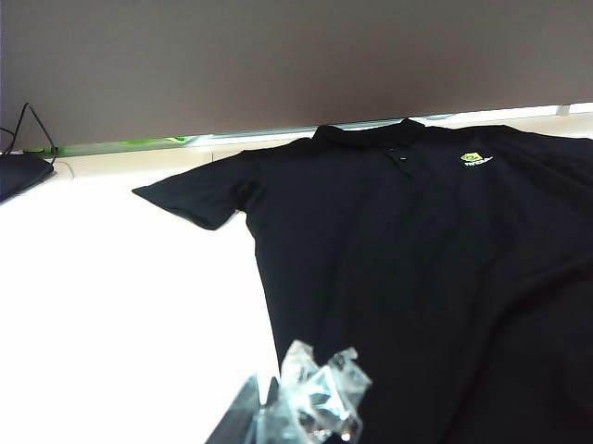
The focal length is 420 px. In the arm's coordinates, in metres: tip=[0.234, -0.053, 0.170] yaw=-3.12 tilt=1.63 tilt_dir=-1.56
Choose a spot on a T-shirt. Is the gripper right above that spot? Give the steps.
T-shirt: pixel (429, 249)
Going straight down, the gripper lands: below the image
Gap right in the image ~ 0.123 m
Gap up in the image ~ 0.292 m
Image right, in the arm's axes = (cos(yaw), sin(yaw)) = (cos(-3.12), sin(-3.12)) = (-1.000, -0.022)
Image up, in the arm's axes = (-sin(yaw), cos(yaw)) = (0.022, -1.000)
Move = gap right * image right + gap up * image up = 0.123 * (-1.000, -0.022) + 0.292 * (0.022, -1.000) = (-0.117, -0.295) m
Goal = tip + move = (0.234, -0.053) + (-0.117, -0.295) = (0.117, -0.348) m
Distance to move = sqrt((-0.117)**2 + (-0.295)**2) = 0.317 m
Lined up (within 0.02 m)? 0.317 >= 0.02, so no
